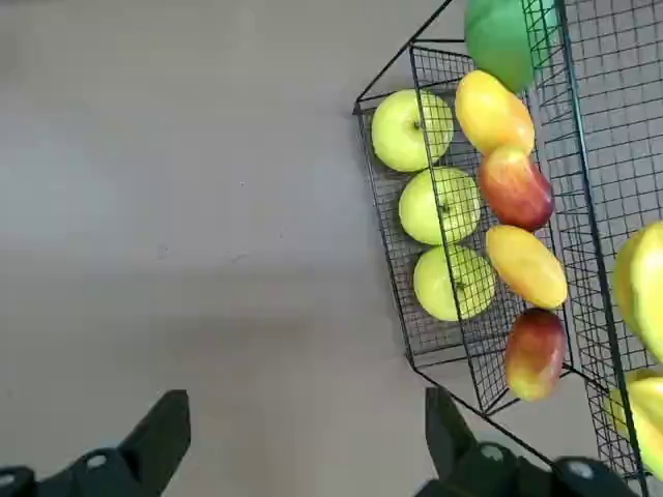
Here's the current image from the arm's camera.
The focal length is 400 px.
[request] Please tell me the depth of pixel [452, 35] as seen from the camera. Give it in cm. Leave out the unit.
[reply] 60.9
[request] please estimate depth for pixel [452, 64]
Give it in cm. Leave out the unit.
[reply] 60.6
[request] Depth reading at pixel [494, 164] in cm? Leave out the unit.
[reply] 41.4
[request] what's the real distance pixel [242, 116] to pixel [214, 461]
Give it in cm. Leave out the unit.
[reply] 55.8
[request] Distance of pixel [242, 116] from the lens in cm? Leave out the unit.
[reply] 61.8
[request] Range to pixel [214, 461] in cm? Leave out the unit.
[reply] 65.4
